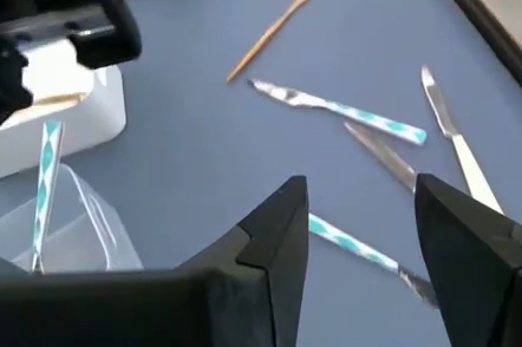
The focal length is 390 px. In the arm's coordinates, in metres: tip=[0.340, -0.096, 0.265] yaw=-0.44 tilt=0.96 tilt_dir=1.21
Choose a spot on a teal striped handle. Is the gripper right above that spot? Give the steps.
Teal striped handle: at (339, 107)
Going straight down, the gripper lands at: (364, 331)
Error right in the image ≈ -0.015 m
Error up in the image ≈ 0.235 m
Image right, in the arm's axes = (cos(yaw), sin(yaw)) = (cos(-0.44), sin(-0.44)) = (0.905, -0.426)
Image up, in the arm's axes = (-sin(yaw), cos(yaw)) = (0.426, 0.905)
Move = error right × image right + error up × image up = -0.015 × (0.905, -0.426) + 0.235 × (0.426, 0.905) = (0.087, 0.219) m
Target = tip + move = (0.340, -0.096) + (0.087, 0.219) = (0.427, 0.123) m
Length of the move = √(0.087² + 0.219²) = 0.236 m
Lined up (within 0.02 m)? 0.236 ≥ 0.02, so no
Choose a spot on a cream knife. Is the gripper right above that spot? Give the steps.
Cream knife: at (472, 171)
Going straight down, the gripper lands at: (364, 331)
Error right in the image ≈ 0.119 m
Error up in the image ≈ 0.144 m
Image right, in the arm's axes = (cos(yaw), sin(yaw)) = (cos(-0.44), sin(-0.44)) = (0.905, -0.426)
Image up, in the arm's axes = (-sin(yaw), cos(yaw)) = (0.426, 0.905)
Move = error right × image right + error up × image up = 0.119 × (0.905, -0.426) + 0.144 × (0.426, 0.905) = (0.169, 0.080) m
Target = tip + move = (0.340, -0.096) + (0.169, 0.080) = (0.509, -0.016) m
Length of the move = √(0.169² + 0.080²) = 0.187 m
Lined up (within 0.02 m)? 0.187 ≥ 0.02, so no
